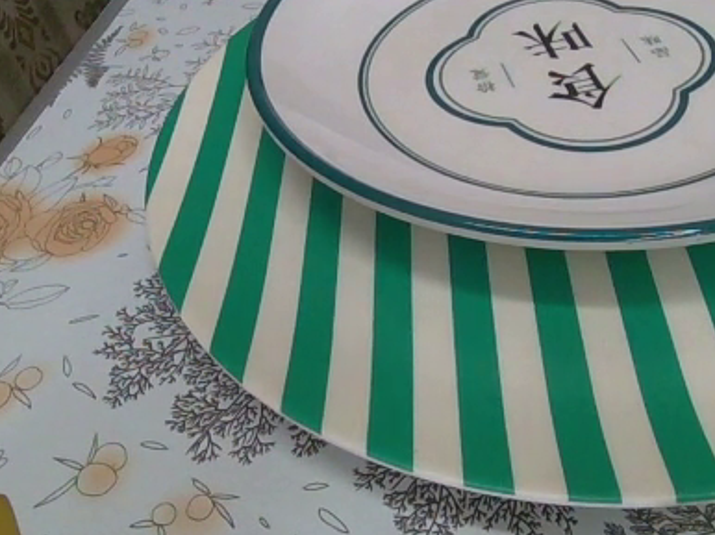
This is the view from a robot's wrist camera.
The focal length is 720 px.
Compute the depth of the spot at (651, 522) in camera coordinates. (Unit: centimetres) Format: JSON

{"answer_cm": 15.5}

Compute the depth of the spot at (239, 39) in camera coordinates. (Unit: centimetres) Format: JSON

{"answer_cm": 27.1}

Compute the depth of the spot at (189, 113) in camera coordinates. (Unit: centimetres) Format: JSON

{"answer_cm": 24.4}

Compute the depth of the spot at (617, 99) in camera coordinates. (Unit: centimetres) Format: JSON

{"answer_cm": 21.1}

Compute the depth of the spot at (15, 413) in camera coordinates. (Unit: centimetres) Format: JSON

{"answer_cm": 20.3}

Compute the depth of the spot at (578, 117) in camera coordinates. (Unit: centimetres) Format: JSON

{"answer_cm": 20.8}

